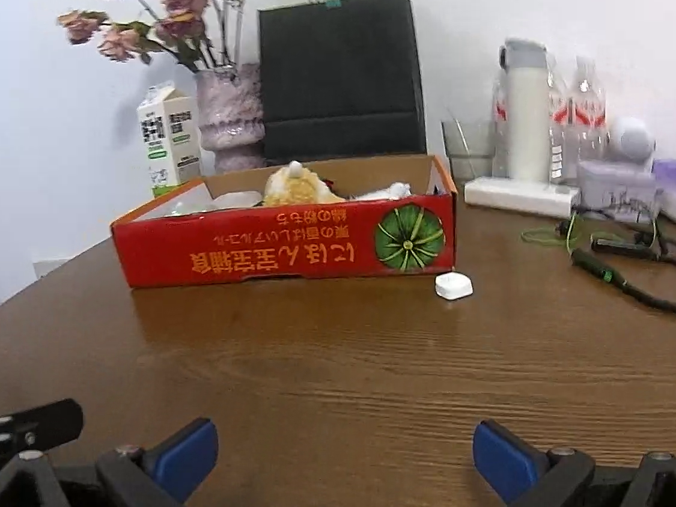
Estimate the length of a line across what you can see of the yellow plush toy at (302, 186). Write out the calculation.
True size ≈ 3.5 cm
Endpoints: (301, 164), (303, 205)
Size in the image = √((303 - 301)² + (205 - 164)²) = 41 px
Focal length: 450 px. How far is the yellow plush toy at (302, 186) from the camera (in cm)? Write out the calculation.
Depth = focal length · true size / size in the image = 450 · 3.5 / 41 = 38.4 cm
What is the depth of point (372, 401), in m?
0.240
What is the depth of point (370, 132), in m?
0.635
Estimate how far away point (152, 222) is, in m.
0.379
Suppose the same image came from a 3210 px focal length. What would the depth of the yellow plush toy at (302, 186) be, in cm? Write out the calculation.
Depth = focal length · true size / size in the image = 3210 · 3.5 / 41 = 274.0 cm
